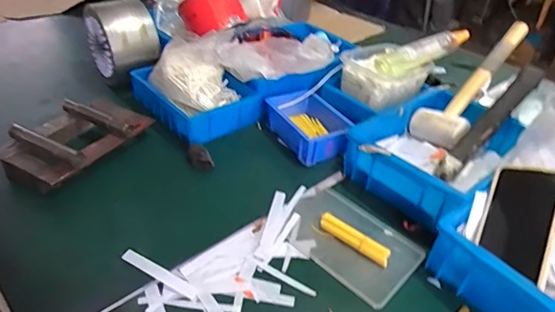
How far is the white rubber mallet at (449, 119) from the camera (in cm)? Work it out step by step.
Opposite edges: (417, 138), (528, 27)
Physical size ≈ 27.7 cm
Apparent size = √((528 - 417)² + (138 - 27)²) = 157 px
Focal length ≈ 420 px
Depth = focal length · physical size / apparent size = 420 · 27.7 / 157 = 74.1 cm
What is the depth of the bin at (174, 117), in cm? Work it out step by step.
Opposite edges: (133, 95), (263, 105)
Physical size ≈ 23.0 cm
Apparent size = √((263 - 133)² + (105 - 95)²) = 130 px
Depth = focal length · physical size / apparent size = 420 · 23.0 / 130 = 74.3 cm
